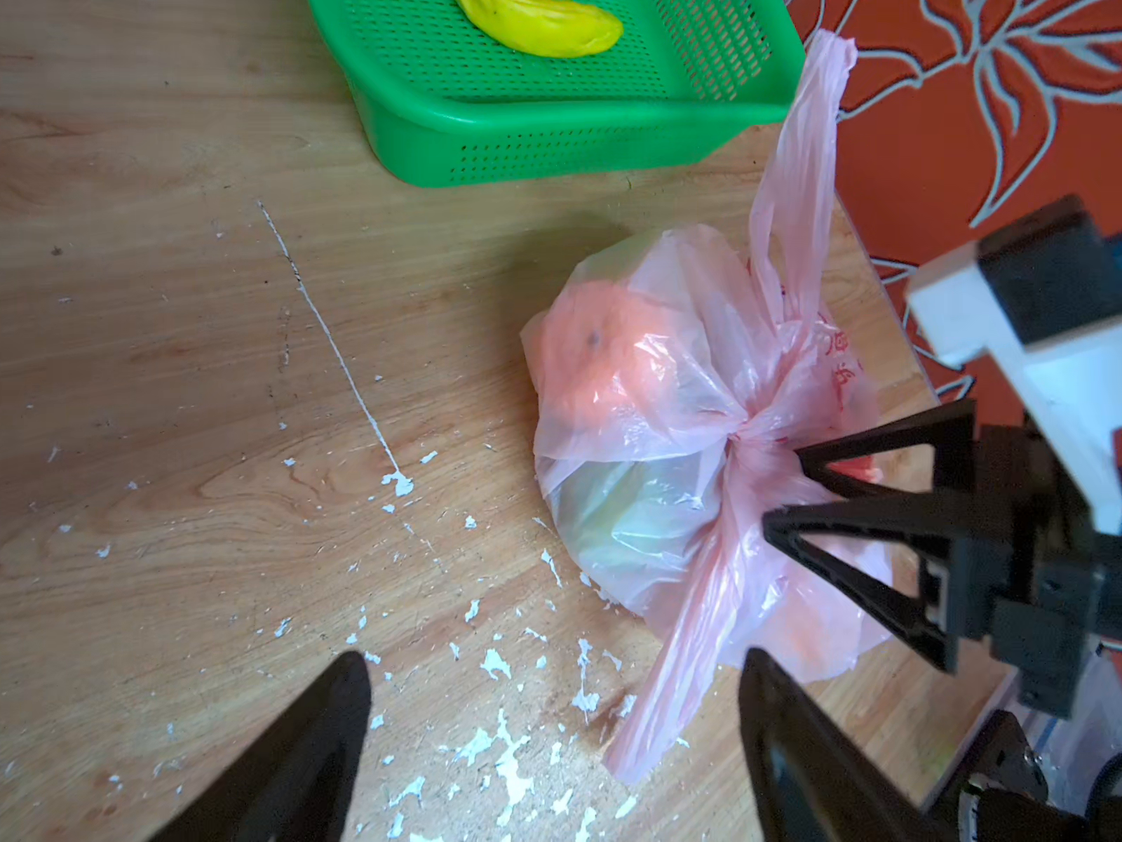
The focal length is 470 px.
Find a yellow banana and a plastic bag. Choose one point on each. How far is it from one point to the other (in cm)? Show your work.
Yellow banana: pixel (584, 33), depth: about 38.7 cm
Plastic bag: pixel (696, 370), depth: about 22.5 cm
Gap in the image plane: about 27.2 cm
Depth gap = 38.7 - 22.5 = 16.2 cm
Distance = sqrt(gap in the image plane^2 + depth gap^2) = sqrt(27.2^2 + 16.2^2) = 31.7 cm
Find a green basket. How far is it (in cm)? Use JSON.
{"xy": [472, 112], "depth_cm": 23.0}
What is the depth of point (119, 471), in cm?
21.9
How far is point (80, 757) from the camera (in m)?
0.191
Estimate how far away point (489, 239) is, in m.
0.333
